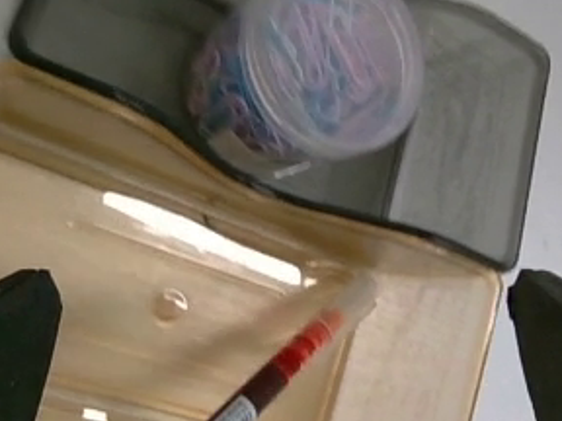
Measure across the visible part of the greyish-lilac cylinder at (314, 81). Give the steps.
Actual span: about 5.8 cm
Opposite edges: (244, 3), (376, 149)
Apparent span = sqrt((376 - 244)^2 + (149 - 3)^2) = 197 px
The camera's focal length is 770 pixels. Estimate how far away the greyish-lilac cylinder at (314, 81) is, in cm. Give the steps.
Distance = focal length * actual span / apparent span = 770 * 5.8 / 197 = 22.7 cm
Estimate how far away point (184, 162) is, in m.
0.21
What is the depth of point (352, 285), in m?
0.28
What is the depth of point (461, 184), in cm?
26.9
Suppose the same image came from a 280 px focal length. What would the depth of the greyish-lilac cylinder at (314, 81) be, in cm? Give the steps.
Distance = focal length * actual span / apparent span = 280 * 5.8 / 197 = 8.2 cm
